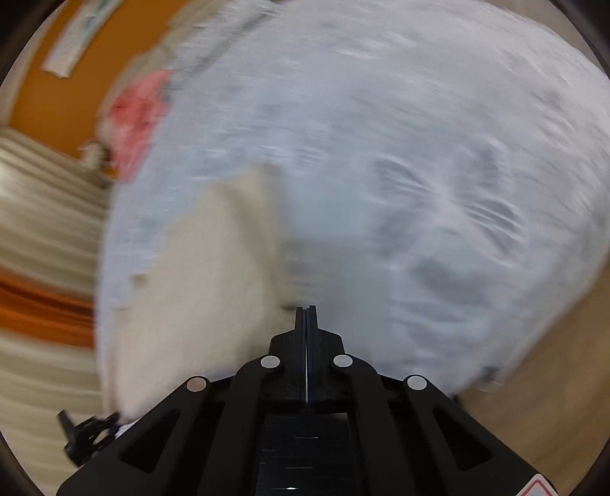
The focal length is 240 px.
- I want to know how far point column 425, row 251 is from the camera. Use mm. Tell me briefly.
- 151 millimetres, roughly.
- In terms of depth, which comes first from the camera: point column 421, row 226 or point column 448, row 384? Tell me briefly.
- point column 448, row 384
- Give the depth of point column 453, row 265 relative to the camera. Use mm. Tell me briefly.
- Around 138 millimetres.
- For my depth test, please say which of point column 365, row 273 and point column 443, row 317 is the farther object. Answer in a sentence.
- Point column 365, row 273 is more distant.
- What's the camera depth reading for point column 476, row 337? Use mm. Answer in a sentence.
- I'd say 119 millimetres.
